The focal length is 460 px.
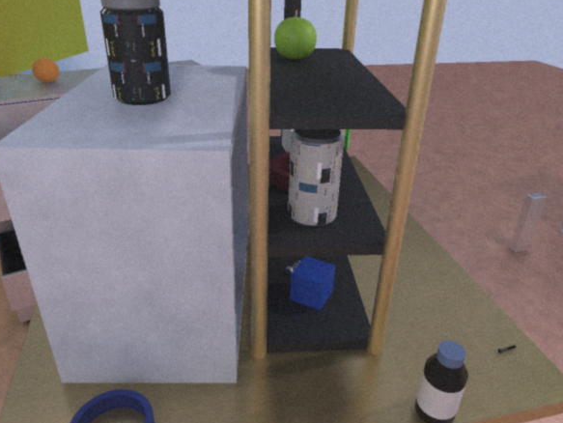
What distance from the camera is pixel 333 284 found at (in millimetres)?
762

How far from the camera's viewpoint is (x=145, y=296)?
20.81 inches

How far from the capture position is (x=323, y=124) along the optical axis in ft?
1.591

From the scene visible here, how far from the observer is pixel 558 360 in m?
1.509

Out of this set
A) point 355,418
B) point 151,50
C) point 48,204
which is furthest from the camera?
point 355,418

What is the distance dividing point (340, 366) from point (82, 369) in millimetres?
337

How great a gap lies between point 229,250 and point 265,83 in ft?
0.591

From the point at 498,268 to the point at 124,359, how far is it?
1.762m

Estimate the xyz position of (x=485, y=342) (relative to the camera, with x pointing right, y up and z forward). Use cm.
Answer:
(30.2, -19.4, 67.8)

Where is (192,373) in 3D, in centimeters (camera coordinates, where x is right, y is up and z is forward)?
(-11.5, -20.9, 59.4)

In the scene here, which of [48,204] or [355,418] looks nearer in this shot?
[48,204]

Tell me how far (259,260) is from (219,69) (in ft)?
1.136

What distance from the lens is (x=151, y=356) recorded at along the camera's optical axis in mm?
577

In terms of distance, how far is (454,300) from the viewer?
29.77 inches

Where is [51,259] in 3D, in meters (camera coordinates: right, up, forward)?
(-0.250, -0.052, 0.500)

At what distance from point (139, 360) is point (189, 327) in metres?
0.087

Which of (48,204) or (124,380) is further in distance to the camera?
(124,380)

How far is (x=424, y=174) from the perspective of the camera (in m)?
2.739

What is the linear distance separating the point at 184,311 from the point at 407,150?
31.4cm

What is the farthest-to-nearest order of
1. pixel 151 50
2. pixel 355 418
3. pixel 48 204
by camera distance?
1. pixel 355 418
2. pixel 151 50
3. pixel 48 204

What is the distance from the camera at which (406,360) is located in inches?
25.35

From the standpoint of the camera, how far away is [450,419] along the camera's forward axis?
1.810ft
